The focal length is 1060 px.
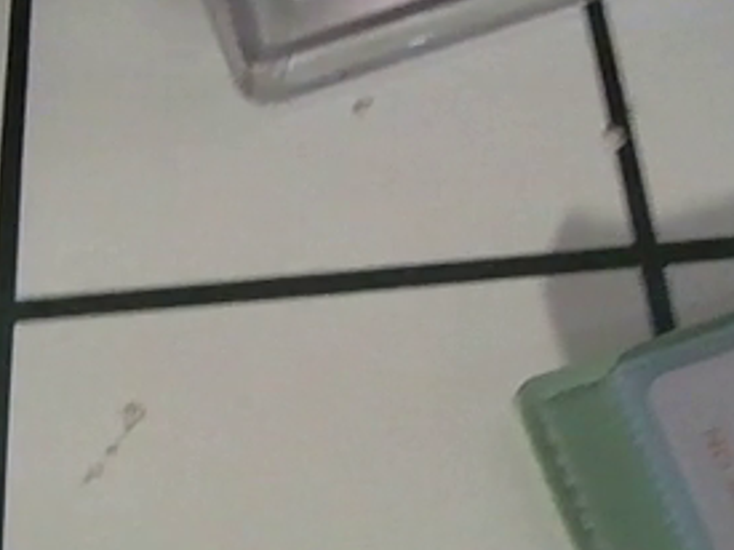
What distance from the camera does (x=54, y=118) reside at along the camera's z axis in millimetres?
175

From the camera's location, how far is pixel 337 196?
16.8cm

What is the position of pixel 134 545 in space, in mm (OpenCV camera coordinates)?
(-32, 37, 147)

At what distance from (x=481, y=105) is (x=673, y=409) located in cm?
5.9

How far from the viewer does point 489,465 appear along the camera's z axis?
150mm

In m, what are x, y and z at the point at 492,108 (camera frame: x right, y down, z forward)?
(0.021, -0.028, 0.174)

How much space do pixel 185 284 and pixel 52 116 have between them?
39mm

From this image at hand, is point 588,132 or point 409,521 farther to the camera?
point 588,132

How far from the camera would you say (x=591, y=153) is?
17.0 centimetres

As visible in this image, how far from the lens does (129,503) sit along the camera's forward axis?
5.88 inches

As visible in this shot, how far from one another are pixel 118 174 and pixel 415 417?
0.062 meters

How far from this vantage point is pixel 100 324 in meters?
0.160

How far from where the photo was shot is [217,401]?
155 millimetres

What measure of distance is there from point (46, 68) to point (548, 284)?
92mm

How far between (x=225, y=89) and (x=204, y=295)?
3.7 centimetres

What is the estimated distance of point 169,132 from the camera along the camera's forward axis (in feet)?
0.568

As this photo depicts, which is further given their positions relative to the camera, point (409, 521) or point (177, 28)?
point (177, 28)

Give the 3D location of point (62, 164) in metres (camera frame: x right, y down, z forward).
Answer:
(-0.049, -0.018, 0.171)

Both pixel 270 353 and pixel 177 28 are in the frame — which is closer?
pixel 270 353

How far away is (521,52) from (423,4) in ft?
0.062

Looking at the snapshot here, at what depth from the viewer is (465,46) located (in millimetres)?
178
